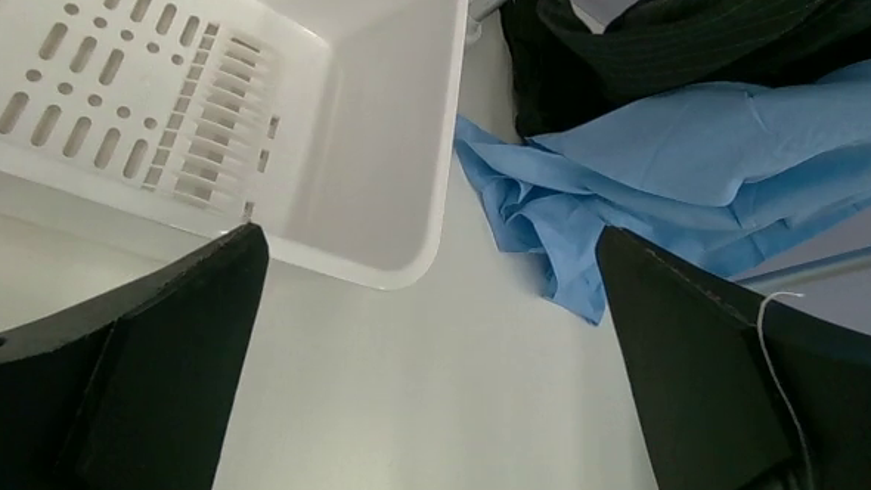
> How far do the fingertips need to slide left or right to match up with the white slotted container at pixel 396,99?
Left by 34 millimeters.
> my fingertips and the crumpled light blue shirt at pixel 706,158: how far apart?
Approx. 382 millimeters.
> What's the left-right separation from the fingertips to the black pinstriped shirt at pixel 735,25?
Right by 208 millimeters.
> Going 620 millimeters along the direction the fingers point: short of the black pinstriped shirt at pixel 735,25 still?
No.
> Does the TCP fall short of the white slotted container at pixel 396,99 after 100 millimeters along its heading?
Yes.
